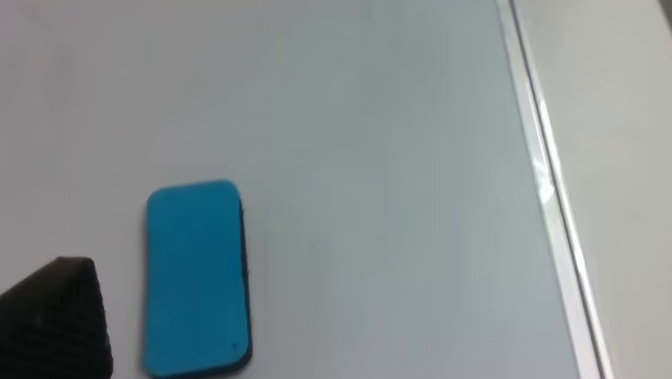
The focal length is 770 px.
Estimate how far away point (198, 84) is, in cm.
54.4
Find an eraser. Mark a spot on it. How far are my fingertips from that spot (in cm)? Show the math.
Where the fingertips would meet: pixel (439, 333), depth ≈ 12.0 cm
Eraser: pixel (196, 280), depth ≈ 44.0 cm
Ahead = object depth − fingertip depth = 44.0 − 12.0 = 32.0 cm
Right of the fingertips ≈ -12.5 cm
Down from the fingertips ≈ 5.2 cm
Distance = √(ahead² + right² + down²) = √(32.0² + (-12.5)² + 5.2²) = 34.7 cm
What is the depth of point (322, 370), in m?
0.42
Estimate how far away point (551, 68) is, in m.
0.59
